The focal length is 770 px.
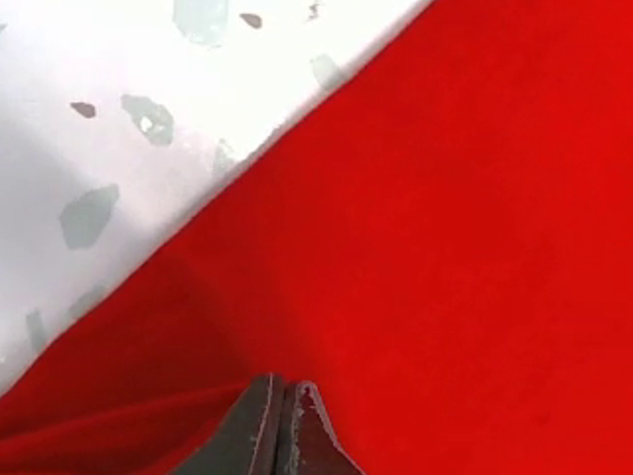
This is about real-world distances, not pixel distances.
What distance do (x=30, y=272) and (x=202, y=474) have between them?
0.096 metres

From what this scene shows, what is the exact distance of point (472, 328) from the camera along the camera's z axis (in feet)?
0.685

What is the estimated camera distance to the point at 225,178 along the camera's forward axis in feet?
0.596

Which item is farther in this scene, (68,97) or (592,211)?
(592,211)

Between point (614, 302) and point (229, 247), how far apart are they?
0.379 ft

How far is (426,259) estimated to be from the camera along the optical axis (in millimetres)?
199

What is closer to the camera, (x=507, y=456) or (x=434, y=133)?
(x=434, y=133)

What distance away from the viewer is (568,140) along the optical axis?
204mm

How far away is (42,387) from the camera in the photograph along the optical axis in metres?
0.177

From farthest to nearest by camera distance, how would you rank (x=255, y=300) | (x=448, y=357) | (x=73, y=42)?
(x=448, y=357) > (x=255, y=300) > (x=73, y=42)

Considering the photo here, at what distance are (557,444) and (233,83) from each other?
14.3cm

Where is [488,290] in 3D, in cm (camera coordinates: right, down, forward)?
(4.6, 1.5, 20.8)

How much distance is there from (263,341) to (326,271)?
24mm

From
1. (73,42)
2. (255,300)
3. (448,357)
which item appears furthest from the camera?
(448,357)

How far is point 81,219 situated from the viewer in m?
0.174

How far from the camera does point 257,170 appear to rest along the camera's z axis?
181 mm

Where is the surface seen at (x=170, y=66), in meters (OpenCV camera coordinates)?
(-0.032, -0.038, 0.172)

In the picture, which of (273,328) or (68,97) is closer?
(68,97)

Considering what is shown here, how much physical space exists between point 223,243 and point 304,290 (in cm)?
2.4

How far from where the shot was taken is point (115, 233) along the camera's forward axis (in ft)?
0.581

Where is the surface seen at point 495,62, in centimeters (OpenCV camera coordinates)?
(4.5, -4.3, 19.2)

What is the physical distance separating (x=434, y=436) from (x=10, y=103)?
139 millimetres

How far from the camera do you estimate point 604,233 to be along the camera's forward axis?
215 mm
